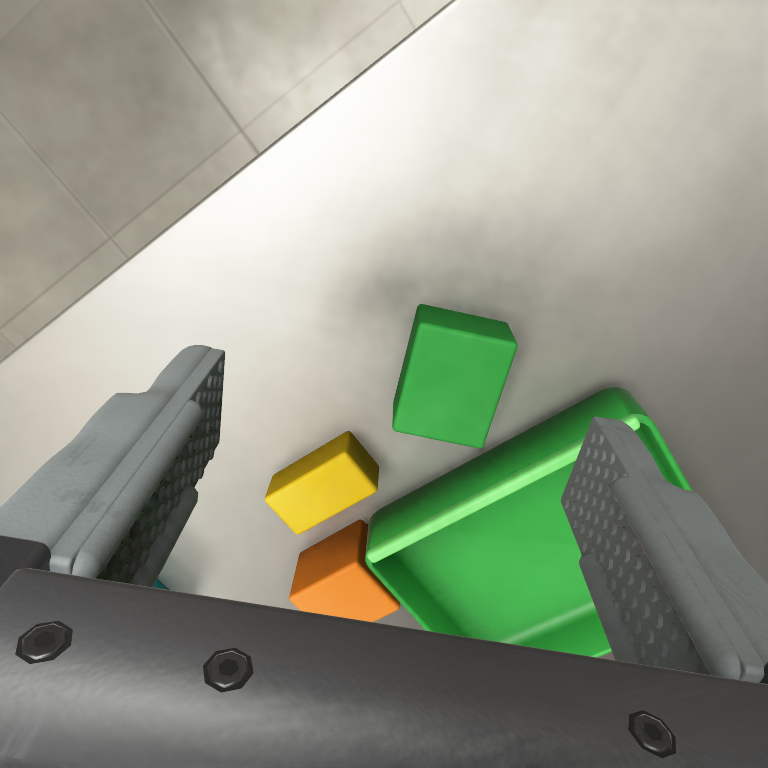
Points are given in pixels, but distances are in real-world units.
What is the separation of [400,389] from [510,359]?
0.153ft

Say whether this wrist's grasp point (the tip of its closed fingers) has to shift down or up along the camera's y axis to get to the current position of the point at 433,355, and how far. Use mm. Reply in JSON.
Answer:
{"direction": "up", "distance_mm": 23}

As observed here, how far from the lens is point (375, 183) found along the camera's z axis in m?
0.223

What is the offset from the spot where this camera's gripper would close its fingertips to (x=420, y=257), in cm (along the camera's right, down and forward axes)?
(1.0, -6.4, 8.2)

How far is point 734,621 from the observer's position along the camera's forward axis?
90mm

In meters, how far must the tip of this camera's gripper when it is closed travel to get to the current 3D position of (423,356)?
0.077

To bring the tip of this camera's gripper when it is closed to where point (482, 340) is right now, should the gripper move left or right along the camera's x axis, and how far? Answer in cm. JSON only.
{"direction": "right", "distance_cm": 3.3}

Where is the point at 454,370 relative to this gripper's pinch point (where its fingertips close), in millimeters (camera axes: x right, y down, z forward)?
(23, -17, 75)

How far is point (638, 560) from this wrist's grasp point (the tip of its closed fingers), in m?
0.064

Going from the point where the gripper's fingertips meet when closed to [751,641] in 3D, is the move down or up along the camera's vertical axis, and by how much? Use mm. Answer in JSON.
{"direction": "down", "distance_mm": 27}

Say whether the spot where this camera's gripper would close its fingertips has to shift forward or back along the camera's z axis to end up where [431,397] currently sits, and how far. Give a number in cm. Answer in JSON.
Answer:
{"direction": "forward", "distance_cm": 8.1}

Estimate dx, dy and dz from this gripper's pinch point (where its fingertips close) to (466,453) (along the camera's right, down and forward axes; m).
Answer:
(0.035, 0.021, 0.123)

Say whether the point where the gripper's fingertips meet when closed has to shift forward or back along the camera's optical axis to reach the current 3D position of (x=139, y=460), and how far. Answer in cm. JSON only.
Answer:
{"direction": "back", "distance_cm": 5.4}

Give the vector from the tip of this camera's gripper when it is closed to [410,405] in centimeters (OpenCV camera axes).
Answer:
(0.6, -0.3, 8.3)

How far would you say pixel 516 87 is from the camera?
0.681 feet

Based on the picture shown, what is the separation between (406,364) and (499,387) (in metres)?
0.039

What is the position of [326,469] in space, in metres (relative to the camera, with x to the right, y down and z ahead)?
(-0.026, 0.038, 0.257)

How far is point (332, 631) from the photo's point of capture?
63mm

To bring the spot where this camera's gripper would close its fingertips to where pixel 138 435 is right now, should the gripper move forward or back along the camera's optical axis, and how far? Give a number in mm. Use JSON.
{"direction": "back", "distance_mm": 49}

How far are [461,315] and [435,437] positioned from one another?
5.2 centimetres
